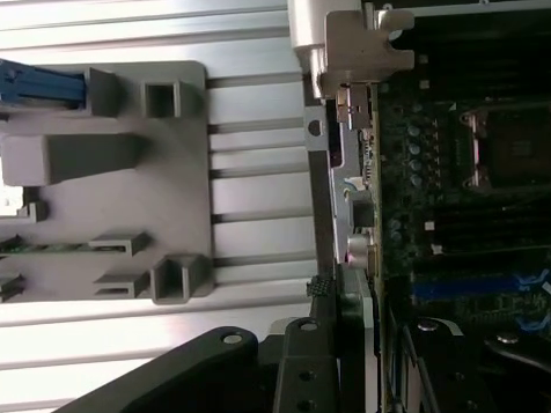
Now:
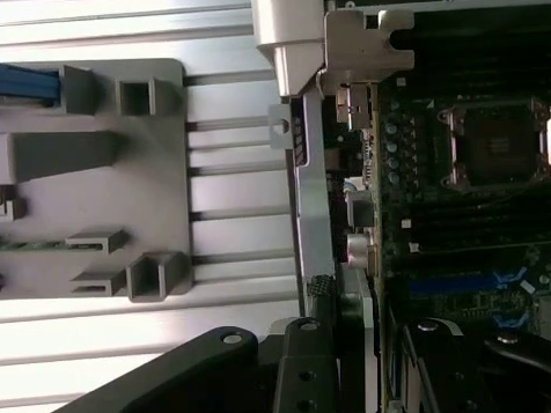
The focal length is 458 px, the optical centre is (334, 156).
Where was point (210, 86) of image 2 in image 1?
[233, 88]
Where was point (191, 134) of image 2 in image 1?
[213, 137]
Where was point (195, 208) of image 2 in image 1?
[216, 211]
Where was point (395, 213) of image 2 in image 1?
[417, 215]
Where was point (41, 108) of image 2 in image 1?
[65, 110]
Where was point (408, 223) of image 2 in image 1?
[431, 225]
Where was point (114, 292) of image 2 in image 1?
[136, 294]
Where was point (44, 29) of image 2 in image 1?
[67, 32]
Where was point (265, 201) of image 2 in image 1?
[288, 203]
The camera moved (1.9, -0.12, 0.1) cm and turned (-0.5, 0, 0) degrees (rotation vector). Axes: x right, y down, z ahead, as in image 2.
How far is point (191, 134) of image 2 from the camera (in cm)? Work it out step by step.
Match in image 1: (213, 137)
Lens distortion: small
With the camera's turn undone = (213, 137) rotated by (0.5, 0, 0) degrees = (213, 133)
Parallax in x = 213 - 191 = 22 px
Pixels from centre = 213 - 334 = -121 px
Depth = (focal length * move right - pixels from centre * move ahead) / parallax = (458 * 1.9 - (-121) * 0.1) / 22 = (870.2 - (-12.1)) / 22 = 882.3 / 22 = 40.1 cm
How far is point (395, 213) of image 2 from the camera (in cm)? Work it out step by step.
Match in image 1: (417, 215)
Lens distortion: small
With the camera's turn undone = (417, 215) rotated by (0.5, 0, 0) degrees = (417, 211)
Parallax in x = 417 - 395 = 22 px
Pixels from centre = 417 - 334 = 83 px
Depth = (focal length * move right - pixels from centre * move ahead) / parallax = (458 * 1.9 - 83 * 0.1) / 22 = (870.2 - 8.3) / 22 = 861.9 / 22 = 39.2 cm
